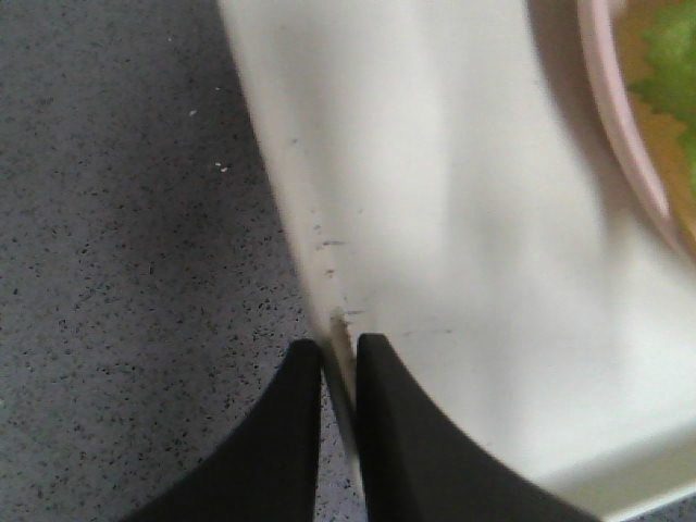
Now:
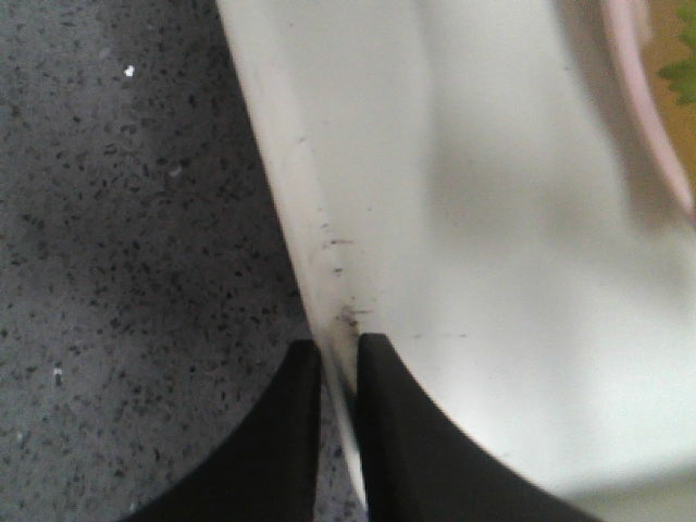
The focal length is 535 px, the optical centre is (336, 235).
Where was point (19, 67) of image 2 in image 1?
[150, 117]
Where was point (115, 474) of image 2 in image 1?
[178, 320]
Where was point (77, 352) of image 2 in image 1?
[165, 255]
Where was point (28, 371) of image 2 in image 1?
[136, 264]
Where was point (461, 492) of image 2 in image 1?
on the gripper
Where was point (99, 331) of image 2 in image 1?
[178, 244]
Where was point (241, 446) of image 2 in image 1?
on the gripper
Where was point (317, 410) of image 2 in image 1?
on the gripper
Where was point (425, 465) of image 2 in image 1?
on the gripper
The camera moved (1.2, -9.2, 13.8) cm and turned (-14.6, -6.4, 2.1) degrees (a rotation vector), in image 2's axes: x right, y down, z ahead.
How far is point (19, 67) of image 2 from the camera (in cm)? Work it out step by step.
In image 1: (150, 117)
Lens distortion: small
Without the rotation = (150, 117) rotated by (14.6, 6.4, -2.1) degrees = (194, -25)
Disparity in x = 194 - 19 = 175 px
Pixels from centre = 194 - 336 = -142 px
Depth = (focal length * move right - pixels from centre * move ahead) / disparity = (535 * 1.2 - (-142) * 13.8) / 175 = (642 - (-1959.6)) / 175 = 2601.6 / 175 = 14.9 cm
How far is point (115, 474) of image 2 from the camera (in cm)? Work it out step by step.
In image 1: (178, 320)
Lens distortion: small
Without the rotation = (178, 320) rotated by (14.6, 6.4, -2.1) degrees = (243, 187)
Disparity in y = 187 - 474 = -287 px
Pixels from centre = 187 - 235 = -48 px
Depth = (focal length * move down - pixels from centre * move ahead) / disparity = (535 * (-9.2) - (-48) * 13.8) / (-287) = (-4922 - (-662.4)) / (-287) = -4259.6 / (-287) = 14.8 cm
